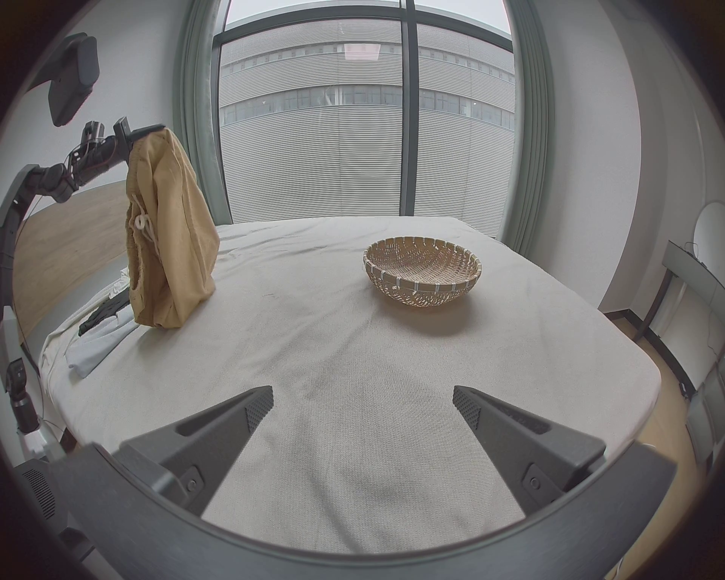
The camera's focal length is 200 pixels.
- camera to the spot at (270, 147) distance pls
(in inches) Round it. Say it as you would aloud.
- forty-six inches
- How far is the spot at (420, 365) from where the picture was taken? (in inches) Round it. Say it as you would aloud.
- eleven inches
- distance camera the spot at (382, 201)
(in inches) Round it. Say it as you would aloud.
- fifty-six inches
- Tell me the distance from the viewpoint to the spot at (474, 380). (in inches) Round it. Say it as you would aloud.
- ten inches
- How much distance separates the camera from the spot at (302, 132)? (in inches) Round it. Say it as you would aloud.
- forty-five inches
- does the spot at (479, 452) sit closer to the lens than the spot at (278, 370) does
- yes
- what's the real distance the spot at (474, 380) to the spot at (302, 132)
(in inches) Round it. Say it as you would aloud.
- sixty-five inches
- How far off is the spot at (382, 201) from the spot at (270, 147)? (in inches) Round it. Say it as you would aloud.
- thirty-seven inches
